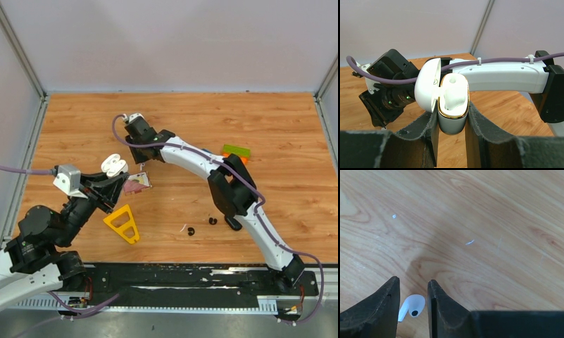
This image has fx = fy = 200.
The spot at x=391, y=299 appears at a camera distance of 11.0 cm.
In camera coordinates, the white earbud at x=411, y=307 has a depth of 17.1 cm.
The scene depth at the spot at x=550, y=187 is 16.5 cm.
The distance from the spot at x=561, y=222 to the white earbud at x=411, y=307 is 13.6 cm.
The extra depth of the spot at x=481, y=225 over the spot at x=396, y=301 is 3.2 cm.
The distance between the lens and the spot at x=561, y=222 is 17.0 cm.
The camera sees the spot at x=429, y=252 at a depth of 16.6 cm.
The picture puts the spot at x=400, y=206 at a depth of 15.8 cm.
